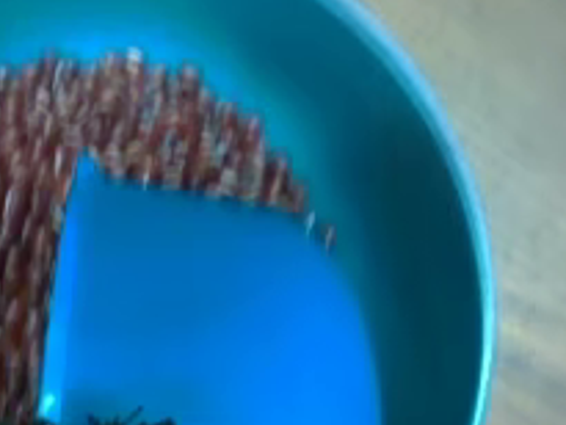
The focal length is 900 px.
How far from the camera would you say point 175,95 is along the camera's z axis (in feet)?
0.779

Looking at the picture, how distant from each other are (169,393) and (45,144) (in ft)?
0.471

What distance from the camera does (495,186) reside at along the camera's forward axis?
0.299m

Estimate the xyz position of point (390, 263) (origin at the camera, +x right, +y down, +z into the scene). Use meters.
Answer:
(0.024, 0.012, 0.220)

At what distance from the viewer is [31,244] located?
22.1 centimetres

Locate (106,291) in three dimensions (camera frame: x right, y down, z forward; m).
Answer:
(-0.019, 0.009, 0.096)

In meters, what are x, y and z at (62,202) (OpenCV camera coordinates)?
(-0.056, -0.002, 0.224)

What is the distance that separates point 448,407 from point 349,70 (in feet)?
0.238

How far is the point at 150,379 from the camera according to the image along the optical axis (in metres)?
0.097

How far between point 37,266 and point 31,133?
36 millimetres

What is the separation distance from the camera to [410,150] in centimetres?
19.8

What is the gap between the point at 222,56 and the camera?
9.12 inches

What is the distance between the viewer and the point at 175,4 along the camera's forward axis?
0.218m

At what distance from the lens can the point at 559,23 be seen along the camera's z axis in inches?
12.12

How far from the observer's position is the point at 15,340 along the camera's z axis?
21.9cm
